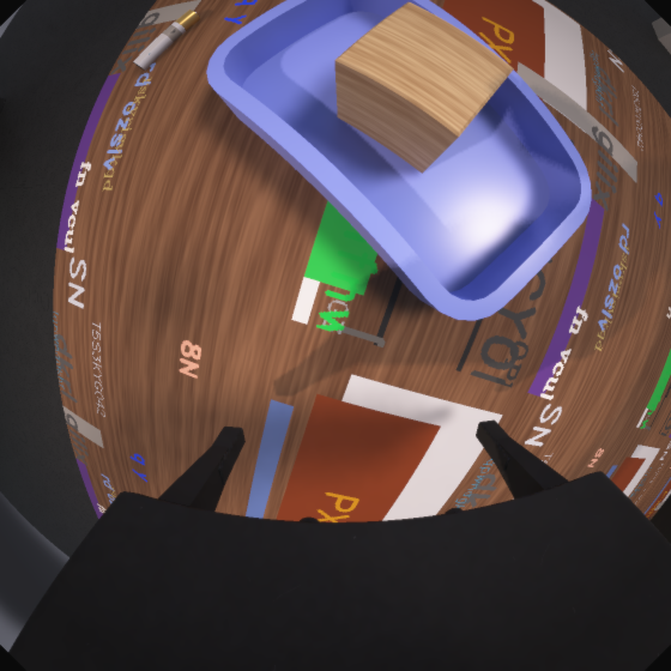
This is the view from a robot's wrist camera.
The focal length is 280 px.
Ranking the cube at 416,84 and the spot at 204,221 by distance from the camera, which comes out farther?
It would be the spot at 204,221.

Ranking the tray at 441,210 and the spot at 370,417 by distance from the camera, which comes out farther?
It would be the spot at 370,417.

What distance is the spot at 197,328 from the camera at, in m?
The spot at 197,328 sits about 0.124 m away.

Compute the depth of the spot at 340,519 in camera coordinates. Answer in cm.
Approximately 15.7 cm.

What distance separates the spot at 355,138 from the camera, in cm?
Close to 9.7 cm.

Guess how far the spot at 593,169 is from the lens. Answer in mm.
Estimated at 92 mm.

